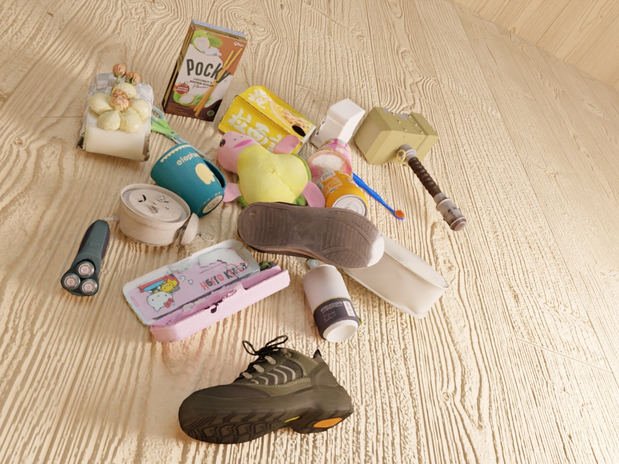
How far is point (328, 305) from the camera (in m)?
0.906
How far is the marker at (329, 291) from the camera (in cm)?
99.2
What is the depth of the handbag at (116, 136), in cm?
98.4
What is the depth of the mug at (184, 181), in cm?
97.7
